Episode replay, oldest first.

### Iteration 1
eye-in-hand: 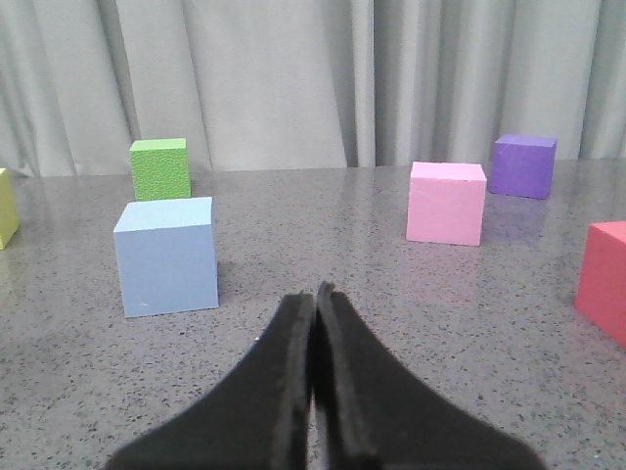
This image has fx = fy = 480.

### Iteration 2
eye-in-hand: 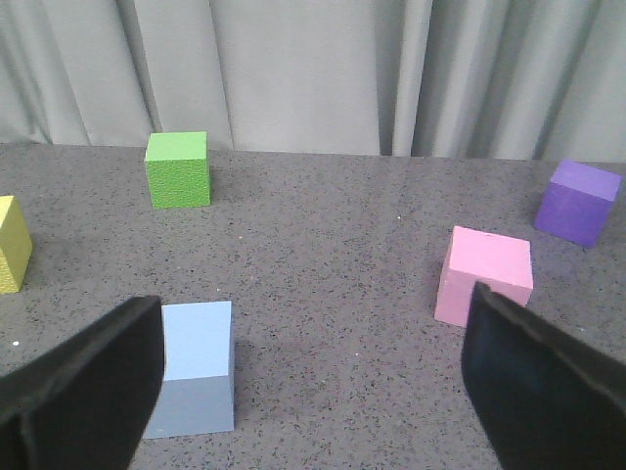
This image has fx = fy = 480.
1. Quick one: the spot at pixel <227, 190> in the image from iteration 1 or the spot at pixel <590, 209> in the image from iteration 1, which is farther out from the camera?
the spot at pixel <227, 190> in the image from iteration 1
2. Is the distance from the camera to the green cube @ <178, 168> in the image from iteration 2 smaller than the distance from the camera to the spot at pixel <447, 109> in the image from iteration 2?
yes
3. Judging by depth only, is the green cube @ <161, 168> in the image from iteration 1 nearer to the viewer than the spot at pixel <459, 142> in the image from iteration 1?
yes
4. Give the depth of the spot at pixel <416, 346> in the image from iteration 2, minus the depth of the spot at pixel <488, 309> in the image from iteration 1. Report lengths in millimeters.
67 mm
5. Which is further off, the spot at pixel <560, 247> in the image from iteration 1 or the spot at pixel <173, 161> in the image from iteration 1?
the spot at pixel <173, 161> in the image from iteration 1
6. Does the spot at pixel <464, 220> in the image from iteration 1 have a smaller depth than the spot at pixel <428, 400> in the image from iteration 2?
no
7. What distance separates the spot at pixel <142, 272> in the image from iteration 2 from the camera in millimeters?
443 mm
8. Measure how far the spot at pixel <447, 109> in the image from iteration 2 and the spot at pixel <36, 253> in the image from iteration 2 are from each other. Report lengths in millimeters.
500 mm
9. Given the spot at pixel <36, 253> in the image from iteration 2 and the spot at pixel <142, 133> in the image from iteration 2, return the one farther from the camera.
the spot at pixel <142, 133> in the image from iteration 2
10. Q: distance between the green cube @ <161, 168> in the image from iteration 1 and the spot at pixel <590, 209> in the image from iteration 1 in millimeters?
467 mm
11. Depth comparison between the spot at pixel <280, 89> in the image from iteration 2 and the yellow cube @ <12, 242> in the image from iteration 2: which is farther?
the spot at pixel <280, 89> in the image from iteration 2
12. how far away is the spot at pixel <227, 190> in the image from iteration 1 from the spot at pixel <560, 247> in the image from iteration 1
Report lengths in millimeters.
371 mm
